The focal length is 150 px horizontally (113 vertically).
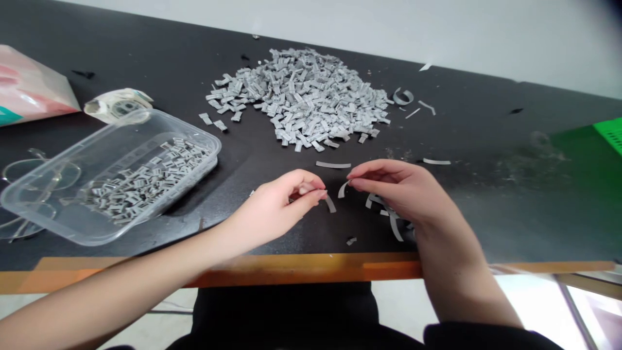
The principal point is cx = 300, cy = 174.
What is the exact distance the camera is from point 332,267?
206mm

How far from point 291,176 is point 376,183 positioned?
0.10 metres

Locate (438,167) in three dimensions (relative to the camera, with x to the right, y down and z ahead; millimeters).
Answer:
(261, -18, 289)

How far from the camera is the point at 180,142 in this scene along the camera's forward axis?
0.22 meters

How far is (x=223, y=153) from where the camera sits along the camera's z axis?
240 mm

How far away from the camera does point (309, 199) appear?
161 millimetres

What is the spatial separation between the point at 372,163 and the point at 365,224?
20.5cm

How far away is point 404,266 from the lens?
0.22 metres

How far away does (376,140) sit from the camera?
0.29 m

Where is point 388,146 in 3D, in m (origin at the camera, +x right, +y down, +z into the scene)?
(0.166, -0.069, 0.288)

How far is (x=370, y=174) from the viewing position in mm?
208

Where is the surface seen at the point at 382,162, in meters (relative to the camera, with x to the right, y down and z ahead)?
(0.094, -0.019, 0.175)

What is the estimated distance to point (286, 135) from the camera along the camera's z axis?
0.832 feet

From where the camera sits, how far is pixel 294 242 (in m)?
0.29
